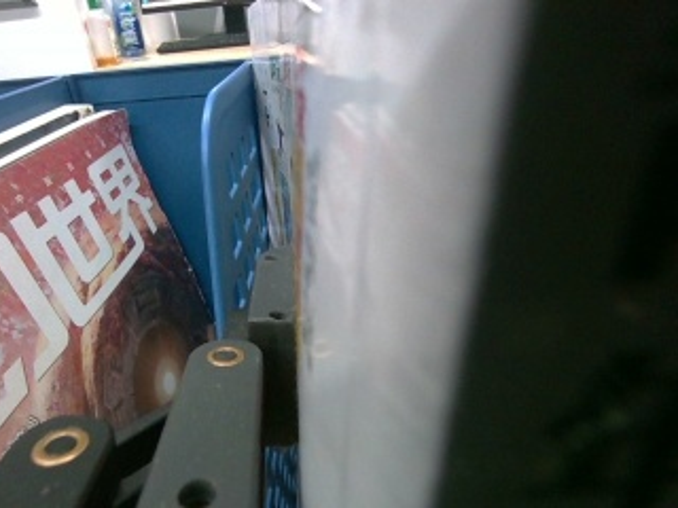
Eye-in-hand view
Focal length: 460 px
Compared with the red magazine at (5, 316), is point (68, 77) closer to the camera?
No
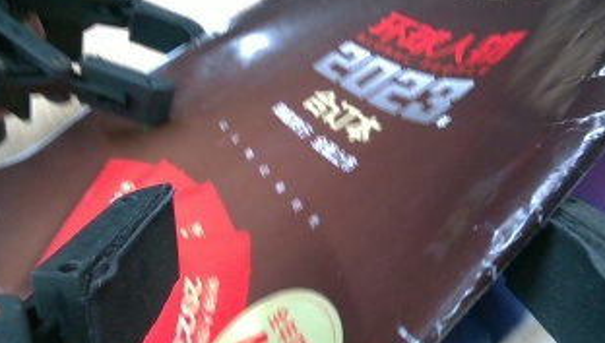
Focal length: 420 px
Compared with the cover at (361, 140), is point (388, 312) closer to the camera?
Yes
